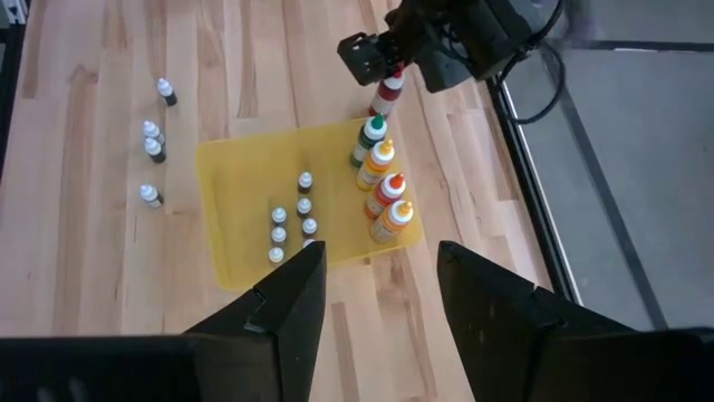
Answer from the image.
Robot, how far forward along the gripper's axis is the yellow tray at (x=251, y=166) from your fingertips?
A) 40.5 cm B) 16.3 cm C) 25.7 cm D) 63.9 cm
A)
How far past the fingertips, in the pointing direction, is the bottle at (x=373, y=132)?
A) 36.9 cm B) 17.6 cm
A)
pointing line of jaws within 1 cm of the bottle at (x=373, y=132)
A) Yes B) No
B)
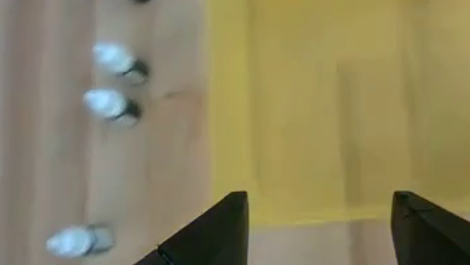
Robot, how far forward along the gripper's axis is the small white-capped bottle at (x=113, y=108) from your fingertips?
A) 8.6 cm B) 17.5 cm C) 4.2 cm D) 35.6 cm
B)
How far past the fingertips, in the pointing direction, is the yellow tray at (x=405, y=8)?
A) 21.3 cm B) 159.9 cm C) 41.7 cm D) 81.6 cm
A)
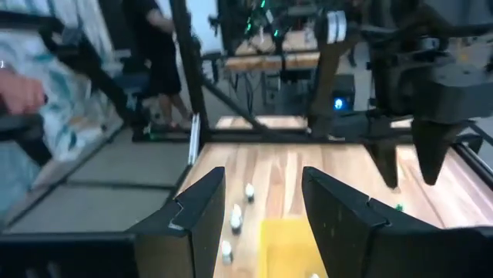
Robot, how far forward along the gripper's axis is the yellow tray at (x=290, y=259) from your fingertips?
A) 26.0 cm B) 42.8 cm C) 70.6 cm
A)
